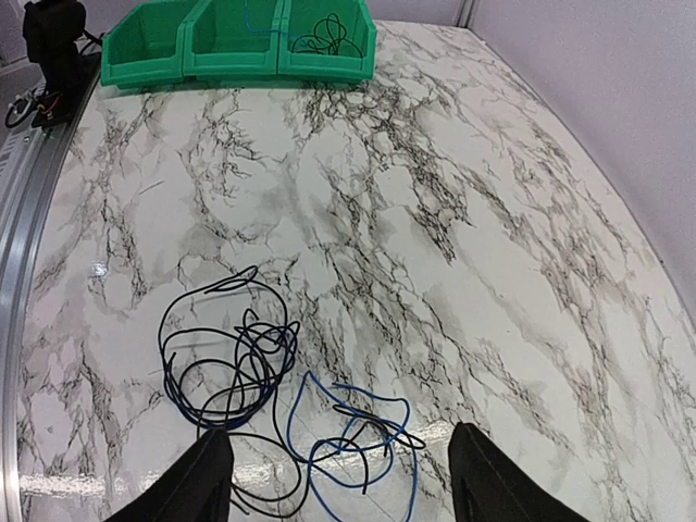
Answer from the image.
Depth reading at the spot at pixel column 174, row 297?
0.276 m.

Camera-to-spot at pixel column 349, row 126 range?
0.414 m.

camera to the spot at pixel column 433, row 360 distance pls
0.273 m.

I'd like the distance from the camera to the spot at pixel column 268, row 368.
0.255 m.

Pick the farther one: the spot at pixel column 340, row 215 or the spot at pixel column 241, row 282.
The spot at pixel column 340, row 215.

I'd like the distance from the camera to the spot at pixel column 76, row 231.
0.297 m.

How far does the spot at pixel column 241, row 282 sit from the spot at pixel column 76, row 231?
0.179 m.

